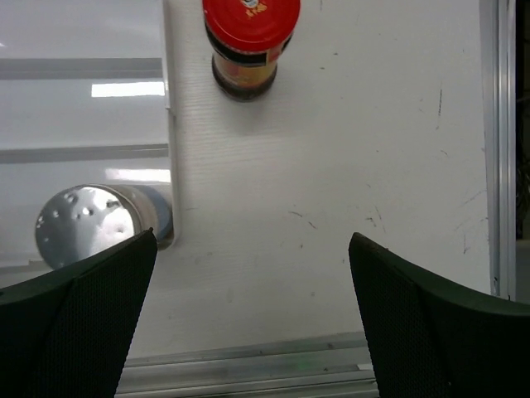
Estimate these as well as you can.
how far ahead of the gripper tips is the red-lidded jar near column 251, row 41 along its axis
5.3 inches.
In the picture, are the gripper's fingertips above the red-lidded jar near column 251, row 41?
No.
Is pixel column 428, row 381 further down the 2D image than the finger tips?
Yes.
